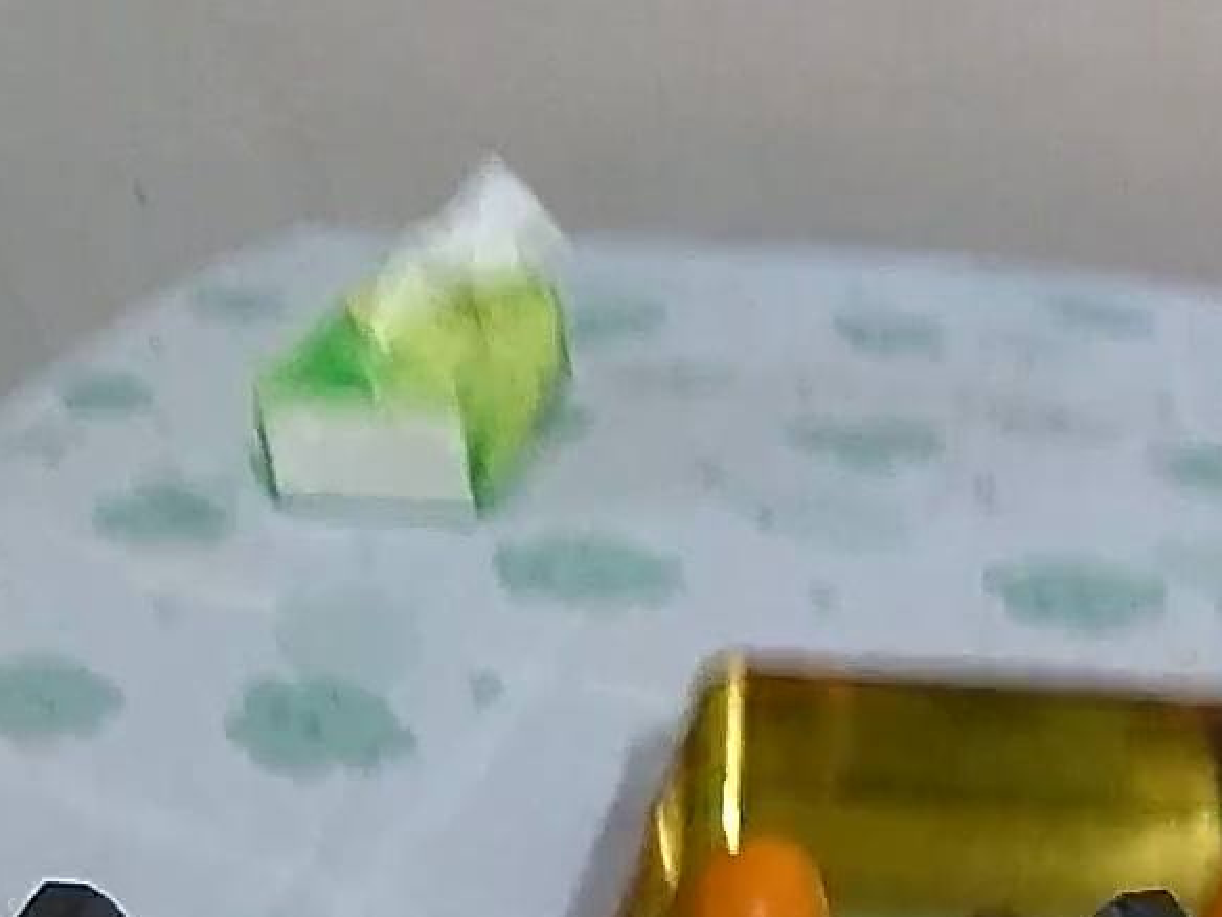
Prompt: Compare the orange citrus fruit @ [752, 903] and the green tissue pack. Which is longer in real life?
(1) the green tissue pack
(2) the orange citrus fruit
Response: 1

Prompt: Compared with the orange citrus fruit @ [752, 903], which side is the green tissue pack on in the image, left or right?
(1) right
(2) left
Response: 2

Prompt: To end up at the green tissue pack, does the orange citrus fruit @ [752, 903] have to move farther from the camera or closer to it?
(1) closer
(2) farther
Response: 2

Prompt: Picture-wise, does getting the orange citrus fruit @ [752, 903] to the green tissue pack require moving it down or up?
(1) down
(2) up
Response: 2

